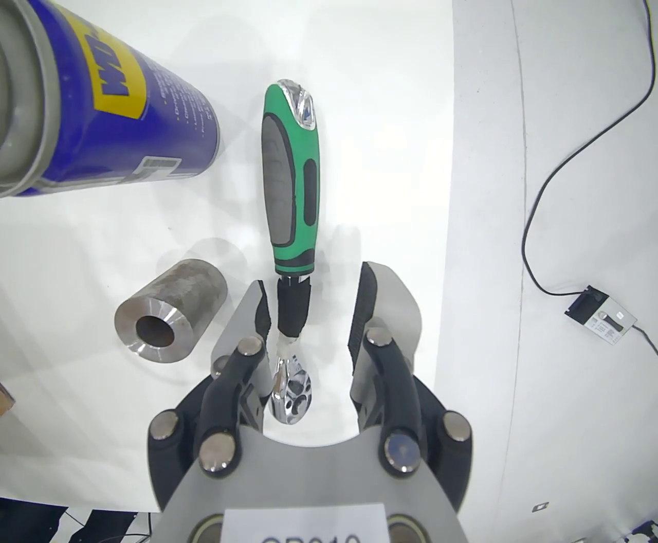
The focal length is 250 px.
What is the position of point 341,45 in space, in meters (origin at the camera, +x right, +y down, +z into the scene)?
(0.011, -0.106, 0.110)

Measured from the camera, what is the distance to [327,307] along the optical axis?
169 millimetres

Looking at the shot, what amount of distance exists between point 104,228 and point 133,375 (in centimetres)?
12.2

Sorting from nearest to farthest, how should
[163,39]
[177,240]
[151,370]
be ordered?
[163,39]
[177,240]
[151,370]

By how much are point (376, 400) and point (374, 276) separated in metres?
0.052

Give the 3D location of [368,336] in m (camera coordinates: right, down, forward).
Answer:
(0.016, 0.022, 0.083)

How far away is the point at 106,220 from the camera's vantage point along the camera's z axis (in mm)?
143

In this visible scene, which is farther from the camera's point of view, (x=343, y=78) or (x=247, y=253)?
(x=247, y=253)

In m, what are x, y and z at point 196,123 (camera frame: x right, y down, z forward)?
(-0.050, -0.061, 0.099)

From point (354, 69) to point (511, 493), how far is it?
203.7cm

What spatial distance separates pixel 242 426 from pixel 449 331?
0.916 m

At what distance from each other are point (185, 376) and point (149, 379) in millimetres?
30

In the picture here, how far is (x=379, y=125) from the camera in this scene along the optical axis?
0.124 metres

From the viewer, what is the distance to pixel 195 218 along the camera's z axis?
0.470 ft

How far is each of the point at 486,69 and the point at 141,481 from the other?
39.26 inches

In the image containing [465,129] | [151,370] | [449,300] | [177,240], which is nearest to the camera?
[177,240]

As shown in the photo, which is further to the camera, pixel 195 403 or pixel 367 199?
pixel 367 199

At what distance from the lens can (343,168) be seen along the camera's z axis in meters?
0.133

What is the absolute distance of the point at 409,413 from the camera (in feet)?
0.212

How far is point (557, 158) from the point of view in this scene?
0.624 meters

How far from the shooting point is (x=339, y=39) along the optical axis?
108 mm

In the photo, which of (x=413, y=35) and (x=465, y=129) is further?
(x=465, y=129)

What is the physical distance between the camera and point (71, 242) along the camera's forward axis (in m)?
0.148
